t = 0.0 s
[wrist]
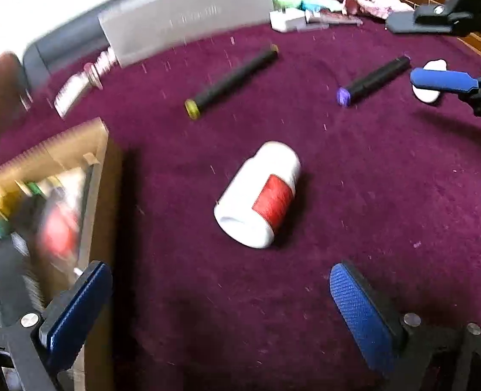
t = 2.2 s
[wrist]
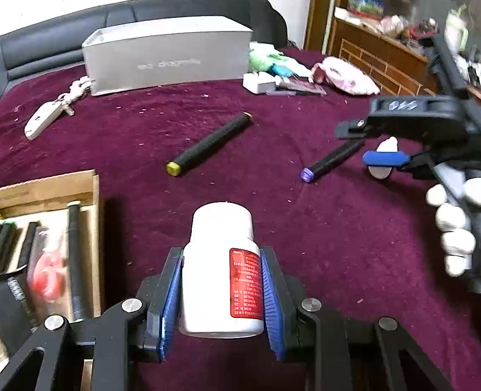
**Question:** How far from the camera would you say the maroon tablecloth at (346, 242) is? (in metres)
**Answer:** 0.225 meters

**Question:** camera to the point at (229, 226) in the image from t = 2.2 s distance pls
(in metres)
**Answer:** 0.111 meters

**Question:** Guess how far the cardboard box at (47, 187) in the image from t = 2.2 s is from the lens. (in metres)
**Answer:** 0.190 meters

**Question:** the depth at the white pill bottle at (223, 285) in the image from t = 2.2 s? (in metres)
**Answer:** 0.090 meters

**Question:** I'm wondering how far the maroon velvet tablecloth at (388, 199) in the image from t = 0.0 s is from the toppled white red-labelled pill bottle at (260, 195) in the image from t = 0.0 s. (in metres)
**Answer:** 0.089 meters

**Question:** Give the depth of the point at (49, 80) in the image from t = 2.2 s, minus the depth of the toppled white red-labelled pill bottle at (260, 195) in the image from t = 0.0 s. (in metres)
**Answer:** 0.290 meters

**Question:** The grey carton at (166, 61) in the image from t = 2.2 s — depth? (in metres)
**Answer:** 0.376 meters

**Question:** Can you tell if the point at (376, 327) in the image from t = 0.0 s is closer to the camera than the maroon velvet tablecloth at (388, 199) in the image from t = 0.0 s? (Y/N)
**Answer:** Y

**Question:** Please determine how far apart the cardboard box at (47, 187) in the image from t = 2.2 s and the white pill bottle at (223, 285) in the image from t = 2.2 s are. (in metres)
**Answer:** 0.199 meters

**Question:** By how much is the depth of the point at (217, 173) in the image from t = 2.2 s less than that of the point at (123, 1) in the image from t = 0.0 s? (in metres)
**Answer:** 0.723 meters

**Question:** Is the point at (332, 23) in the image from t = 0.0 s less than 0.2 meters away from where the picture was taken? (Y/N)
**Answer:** N

